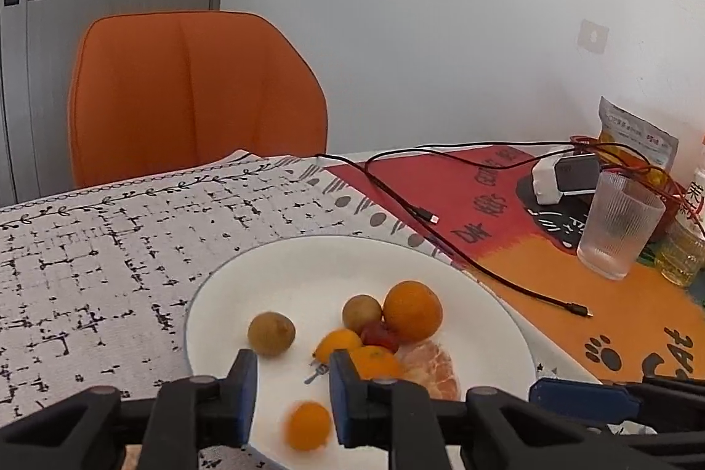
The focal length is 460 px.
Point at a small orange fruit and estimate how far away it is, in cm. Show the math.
Position in the image: (410, 308)
Opposite edges: (390, 289), (434, 333)
Size in the image = √((434 − 390)² + (333 − 289)²) = 62 px
True size ≈ 4.0 cm
Depth = focal length × true size ÷ size in the image = 460 × 4.0 ÷ 62 = 29.7 cm
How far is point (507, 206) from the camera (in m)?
0.55
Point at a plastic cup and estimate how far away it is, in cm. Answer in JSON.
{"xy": [626, 211], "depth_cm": 38.9}
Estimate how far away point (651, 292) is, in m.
0.42
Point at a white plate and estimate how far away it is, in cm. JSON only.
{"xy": [305, 278], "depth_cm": 31.9}
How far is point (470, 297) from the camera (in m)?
0.30
